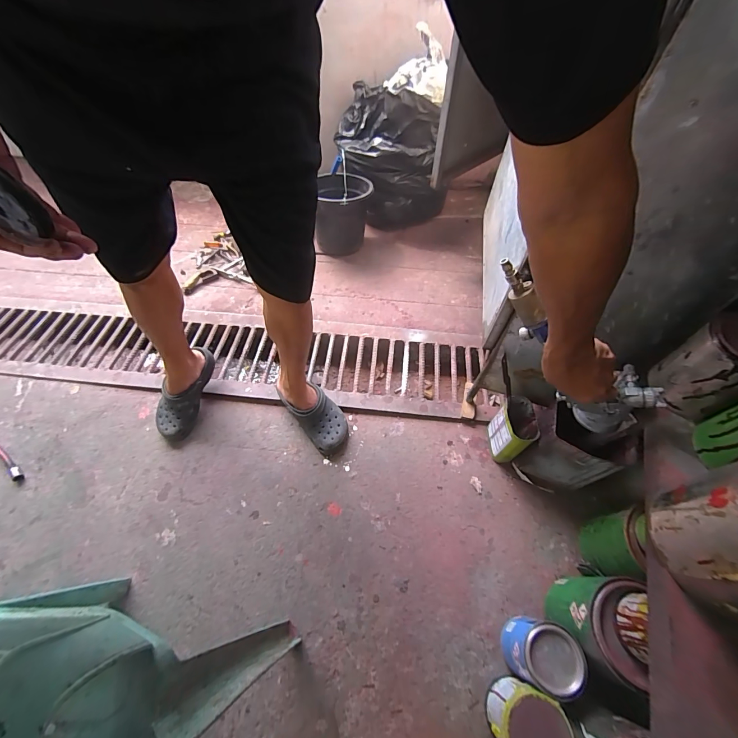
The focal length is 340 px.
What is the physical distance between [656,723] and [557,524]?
1.620ft

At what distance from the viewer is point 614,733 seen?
21.75 inches

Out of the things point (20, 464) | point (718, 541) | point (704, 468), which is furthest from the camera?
point (20, 464)

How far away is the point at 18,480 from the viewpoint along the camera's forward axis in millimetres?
942

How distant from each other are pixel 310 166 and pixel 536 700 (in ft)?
3.167

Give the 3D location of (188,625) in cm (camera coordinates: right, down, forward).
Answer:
(-40.6, 57.6, 77.2)

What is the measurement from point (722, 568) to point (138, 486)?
115.1 cm

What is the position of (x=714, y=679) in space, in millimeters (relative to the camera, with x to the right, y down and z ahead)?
(385, 347, 383)

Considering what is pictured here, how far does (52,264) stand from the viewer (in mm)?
1417

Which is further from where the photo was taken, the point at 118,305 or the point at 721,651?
the point at 118,305

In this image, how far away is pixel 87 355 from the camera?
3.860ft

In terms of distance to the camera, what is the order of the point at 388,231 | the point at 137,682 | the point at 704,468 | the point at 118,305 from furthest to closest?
the point at 388,231, the point at 118,305, the point at 704,468, the point at 137,682

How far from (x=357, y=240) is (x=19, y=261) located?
1411mm

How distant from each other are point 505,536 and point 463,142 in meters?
1.211

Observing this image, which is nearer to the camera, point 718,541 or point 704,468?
point 718,541

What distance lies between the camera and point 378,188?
144.0cm

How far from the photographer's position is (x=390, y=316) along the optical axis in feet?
4.048

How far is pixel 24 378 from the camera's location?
111.0 centimetres

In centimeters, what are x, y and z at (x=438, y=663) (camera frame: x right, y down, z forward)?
(14.8, 62.2, 72.5)

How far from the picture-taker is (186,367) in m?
0.919

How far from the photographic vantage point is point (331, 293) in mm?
1303

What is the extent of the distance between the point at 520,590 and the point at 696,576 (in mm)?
476

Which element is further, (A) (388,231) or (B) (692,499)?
(A) (388,231)
